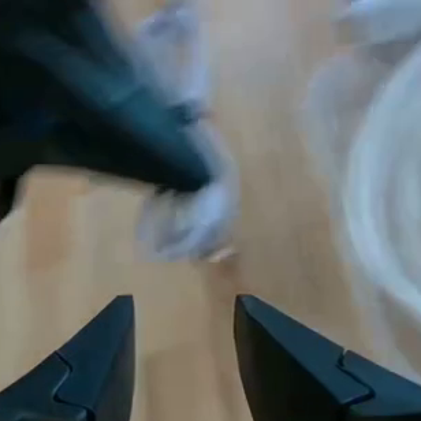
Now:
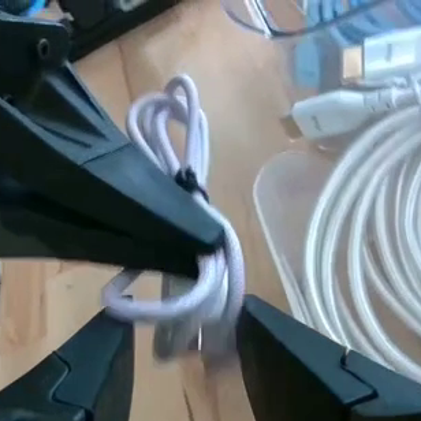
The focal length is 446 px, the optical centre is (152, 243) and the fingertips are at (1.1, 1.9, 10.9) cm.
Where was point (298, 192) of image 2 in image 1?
[347, 109]
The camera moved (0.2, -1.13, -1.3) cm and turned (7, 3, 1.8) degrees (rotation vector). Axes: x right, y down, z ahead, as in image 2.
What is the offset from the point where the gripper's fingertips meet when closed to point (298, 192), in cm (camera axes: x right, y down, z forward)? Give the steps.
Match in image 1: (347, 109)
Lens distortion: small
Corrected for the turn = (347, 109) rotated by (-7, -3, -1.8) degrees = (311, 163)
Shift in y = 163 - 192 = -29 px
Pixels from centre = 163 - 243 = -80 px
Depth = (focal length × move down - pixels from centre × move ahead) / shift = (446 × (-1.13) - (-80) × (-1.3)) / (-29) = (-503.98 - 104) / (-29) = -607.98 / (-29) = 21.0 cm
Right of the camera = (x - centre x) × depth / focal length = (298 - 152) × 21.0 / 446 = 6.9 cm
Down from the camera = (y - centre y) × depth / focal length = (192 - 243) × 21.0 / 446 = -2.4 cm
Offset = (right, down, depth) - fingertips = (6.9, -2.4, 21.0) - (1.1, 1.9, 10.9) = (5.8, -4.3, 10.1) cm
Between the fingers? no
